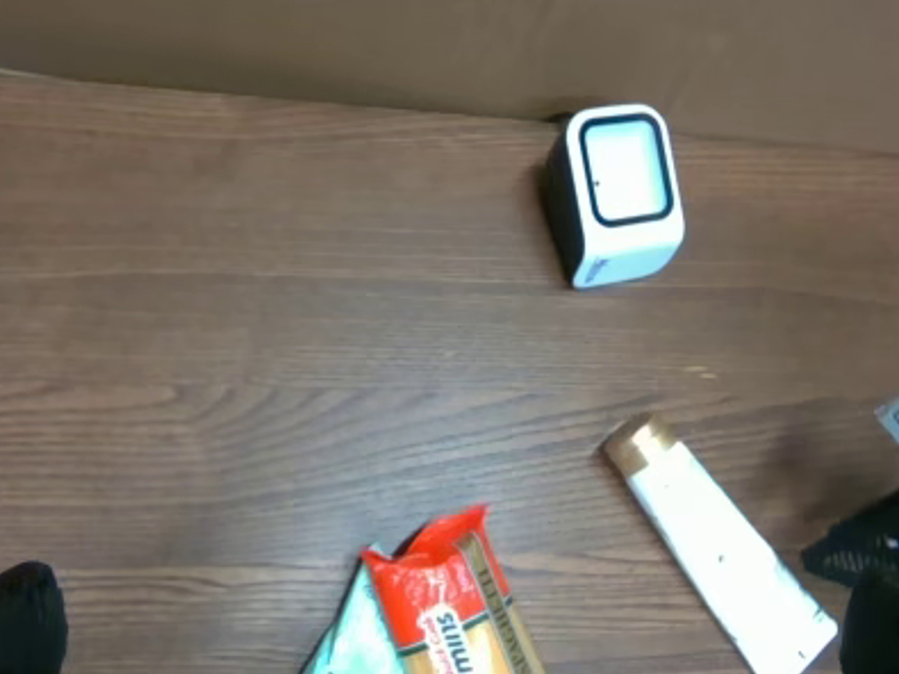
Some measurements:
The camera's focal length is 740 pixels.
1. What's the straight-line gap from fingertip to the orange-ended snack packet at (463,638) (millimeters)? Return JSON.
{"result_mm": 390}
